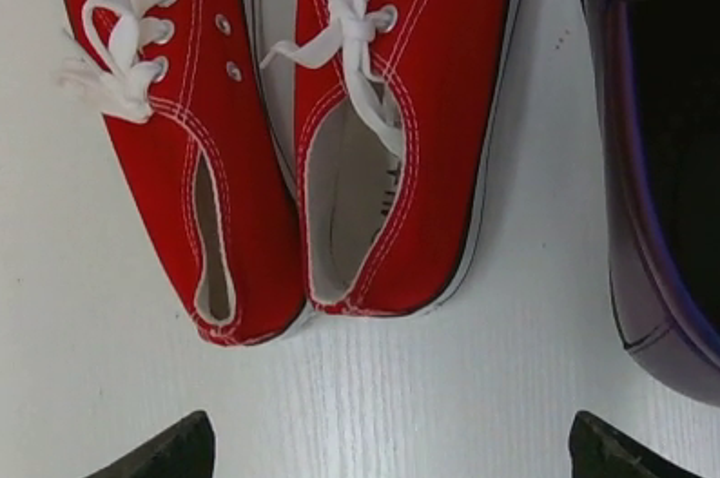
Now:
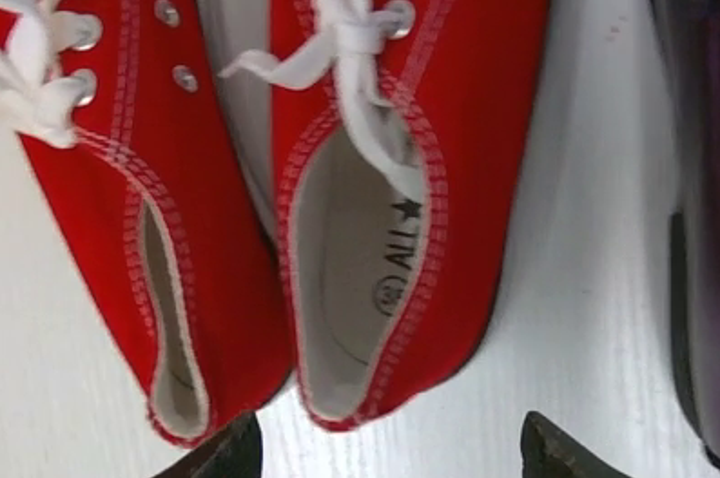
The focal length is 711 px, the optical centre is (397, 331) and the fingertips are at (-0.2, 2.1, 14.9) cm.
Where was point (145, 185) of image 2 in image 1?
[200, 137]
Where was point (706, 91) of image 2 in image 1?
[605, 61]
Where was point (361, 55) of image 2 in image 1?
[360, 41]
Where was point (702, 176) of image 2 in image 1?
[604, 126]
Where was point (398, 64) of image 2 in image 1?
[387, 49]
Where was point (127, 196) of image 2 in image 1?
[186, 149]
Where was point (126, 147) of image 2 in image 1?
[187, 109]
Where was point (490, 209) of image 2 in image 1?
[456, 162]
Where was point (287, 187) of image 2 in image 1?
[304, 139]
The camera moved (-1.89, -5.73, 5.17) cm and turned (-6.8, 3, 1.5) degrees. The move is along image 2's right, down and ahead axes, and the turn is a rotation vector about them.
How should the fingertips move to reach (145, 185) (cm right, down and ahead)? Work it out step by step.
Match in image 1: (200, 137)
Lens distortion: small
Corrected for the turn = (200, 137) rotated by (6.8, -3, -1.5) degrees = (144, 45)
Shift in y = 45 - 185 = -140 px
Pixels from centre = 45 - 331 = -286 px
Depth = (focal length * move down - pixels from centre * move ahead) / shift = (711 * (-5.73) - (-286) * 5.17) / (-140) = (-4074.03 - (-1478.62)) / (-140) = -2595.41 / (-140) = 18.5 cm
Right of the camera = (x - centre x) * depth / focal length = (145 - 397) * 18.5 / 711 = -6.6 cm
Down from the camera = (y - centre y) * depth / focal length = (185 - 331) * 18.5 / 711 = -3.8 cm
Offset = (right, down, depth) - fingertips = (-6.6, -3.8, 18.5) - (-0.2, 2.1, 14.9) = (-6.4, -5.9, 3.6) cm
Would closing now pinch that exact spot? no
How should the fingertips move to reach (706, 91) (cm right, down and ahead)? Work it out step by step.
Match in image 1: (605, 61)
Lens distortion: small
Corrected for the turn = (605, 61) rotated by (6.8, -3, -1.5) degrees = (567, -41)
Shift in x = 567 - 706 = -139 px
Pixels from centre = 567 - 397 = 170 px
Depth = (focal length * move right - pixels from centre * move ahead) / shift = (711 * (-1.89) - 170 * 5.17) / (-139) = (-1343.79 - 878.9) / (-139) = -2222.69 / (-139) = 16.0 cm
Right of the camera = (x - centre x) * depth / focal length = (706 - 397) * 16.0 / 711 = 7.0 cm
Down from the camera = (y - centre y) * depth / focal length = (91 - 331) * 16.0 / 711 = -5.4 cm
Offset = (right, down, depth) - fingertips = (7.0, -5.4, 16.0) - (-0.2, 2.1, 14.9) = (7.2, -7.5, 1.1) cm
Would closing now pinch that exact spot? no
